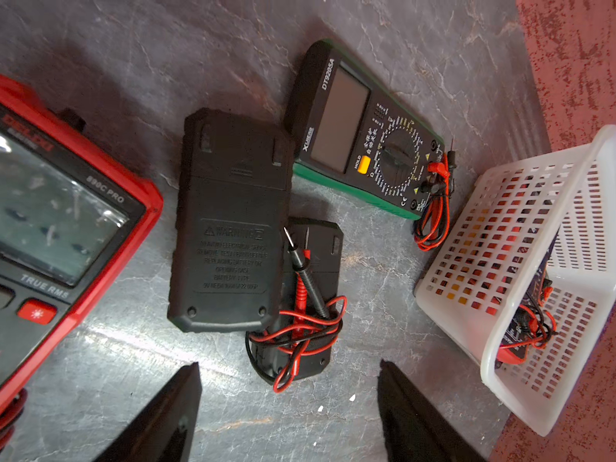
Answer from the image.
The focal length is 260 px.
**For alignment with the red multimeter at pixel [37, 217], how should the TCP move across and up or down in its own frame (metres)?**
0.102 left and 0.044 up

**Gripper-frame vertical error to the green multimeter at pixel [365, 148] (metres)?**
0.048 up

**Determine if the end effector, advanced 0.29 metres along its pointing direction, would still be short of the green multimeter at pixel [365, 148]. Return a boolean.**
False

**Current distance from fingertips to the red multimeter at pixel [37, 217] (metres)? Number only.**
0.116

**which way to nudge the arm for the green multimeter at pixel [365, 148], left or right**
right

